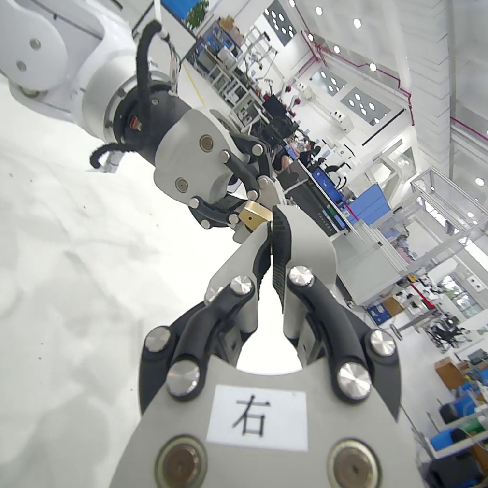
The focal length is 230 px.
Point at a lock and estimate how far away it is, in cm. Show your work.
Position in the image: (252, 216)
Opposite edges: (243, 223), (264, 207)
Size in the image = √((264 − 243)² + (223 − 207)²) = 26 px
Actual size ≈ 1.9 cm
Depth = focal length × actual size / size in the image = 230 × 1.9 / 26 = 16.8 cm
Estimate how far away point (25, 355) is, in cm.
16.9
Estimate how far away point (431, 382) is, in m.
3.693
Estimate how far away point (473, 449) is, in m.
1.839
